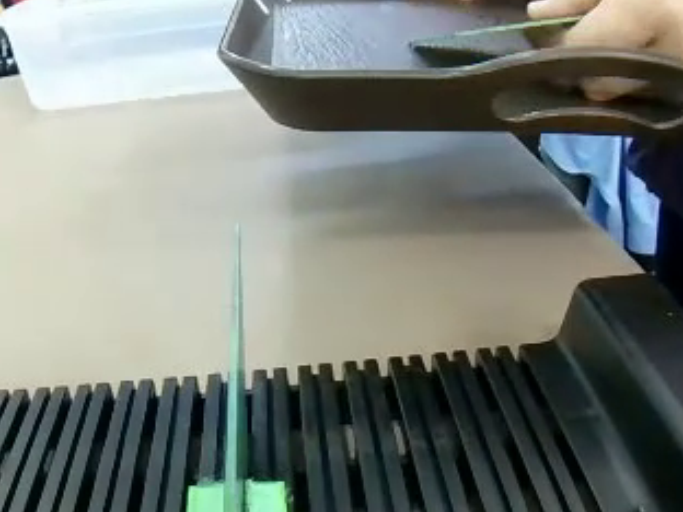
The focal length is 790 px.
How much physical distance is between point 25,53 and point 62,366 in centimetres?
48.0

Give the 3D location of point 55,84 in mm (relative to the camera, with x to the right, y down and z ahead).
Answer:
(-270, -169, 712)

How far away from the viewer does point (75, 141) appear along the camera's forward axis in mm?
628

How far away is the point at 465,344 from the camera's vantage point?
316mm

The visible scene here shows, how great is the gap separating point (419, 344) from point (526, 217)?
0.143 m

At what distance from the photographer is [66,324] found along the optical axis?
1.144ft

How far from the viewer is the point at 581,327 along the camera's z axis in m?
0.258

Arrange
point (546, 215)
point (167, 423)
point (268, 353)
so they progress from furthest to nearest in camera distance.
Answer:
point (546, 215)
point (268, 353)
point (167, 423)

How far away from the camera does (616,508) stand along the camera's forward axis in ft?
0.660

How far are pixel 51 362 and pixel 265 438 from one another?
0.126 meters

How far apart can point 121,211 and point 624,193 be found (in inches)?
64.65

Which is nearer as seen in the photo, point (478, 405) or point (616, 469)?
point (616, 469)

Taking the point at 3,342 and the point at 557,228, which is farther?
the point at 557,228

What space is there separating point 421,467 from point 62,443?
11.4cm

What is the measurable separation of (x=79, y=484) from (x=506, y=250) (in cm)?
25.0

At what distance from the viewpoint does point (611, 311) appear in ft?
0.816

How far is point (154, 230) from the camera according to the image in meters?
0.443

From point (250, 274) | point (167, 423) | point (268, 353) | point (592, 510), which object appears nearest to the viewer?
point (592, 510)

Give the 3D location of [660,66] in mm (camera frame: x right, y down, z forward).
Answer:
(125, -74, 286)

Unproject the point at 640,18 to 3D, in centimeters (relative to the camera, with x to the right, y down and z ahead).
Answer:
(12.5, -9.8, 30.3)

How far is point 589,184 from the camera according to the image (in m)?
1.928

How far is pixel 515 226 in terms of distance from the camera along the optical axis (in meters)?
0.420

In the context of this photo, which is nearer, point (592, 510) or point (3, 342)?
point (592, 510)
